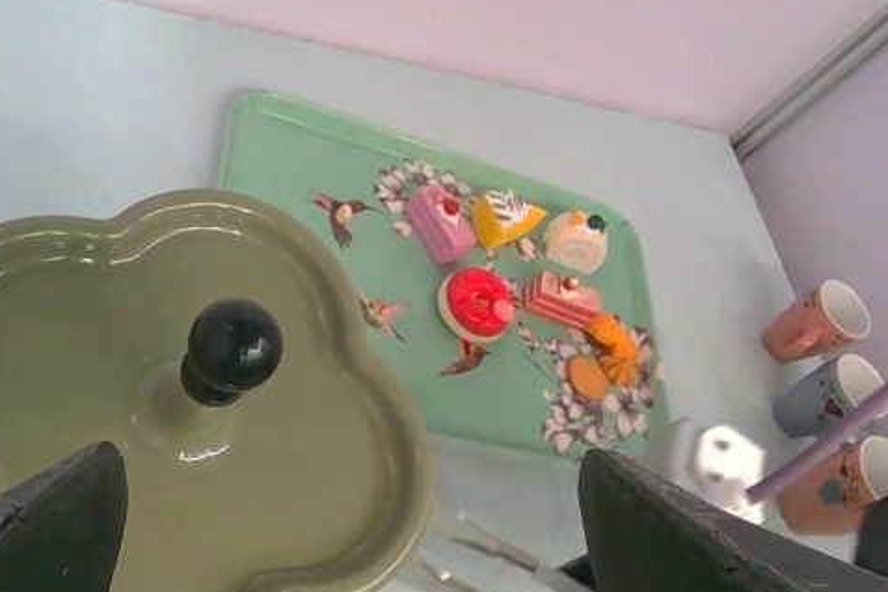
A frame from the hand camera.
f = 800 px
gap fingertips the black knob: 4in
